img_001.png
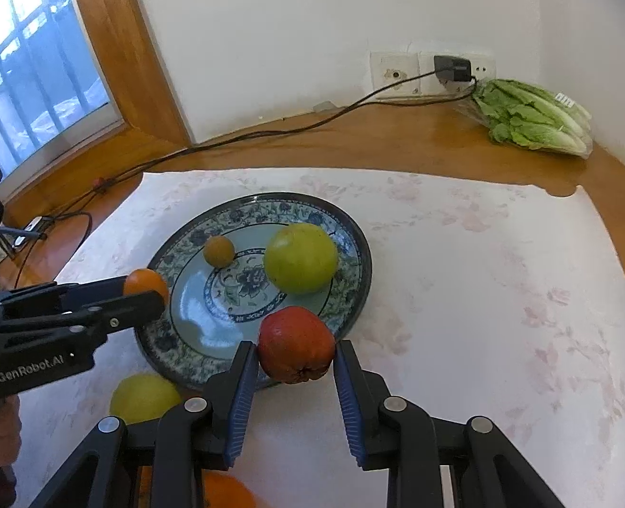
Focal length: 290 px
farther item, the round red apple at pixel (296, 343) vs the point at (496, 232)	point at (496, 232)
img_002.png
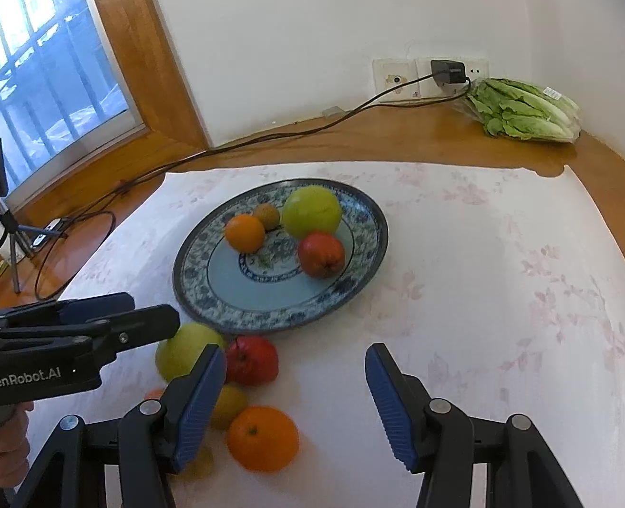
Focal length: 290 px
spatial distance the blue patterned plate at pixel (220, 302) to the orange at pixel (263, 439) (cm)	11.5
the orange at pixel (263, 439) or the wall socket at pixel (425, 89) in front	orange
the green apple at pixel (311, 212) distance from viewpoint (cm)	21.3
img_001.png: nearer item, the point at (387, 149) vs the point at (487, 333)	point at (487, 333)
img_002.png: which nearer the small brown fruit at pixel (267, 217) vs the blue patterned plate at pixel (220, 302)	blue patterned plate
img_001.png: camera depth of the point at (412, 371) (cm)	14.8
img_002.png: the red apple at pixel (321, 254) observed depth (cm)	19.1
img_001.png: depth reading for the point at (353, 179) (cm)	29.0
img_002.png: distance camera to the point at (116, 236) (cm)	33.0
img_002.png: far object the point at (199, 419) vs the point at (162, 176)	point at (162, 176)
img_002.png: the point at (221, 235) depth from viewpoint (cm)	26.7
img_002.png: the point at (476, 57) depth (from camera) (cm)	43.4
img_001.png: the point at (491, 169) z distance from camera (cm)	28.1
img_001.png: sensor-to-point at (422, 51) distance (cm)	39.6
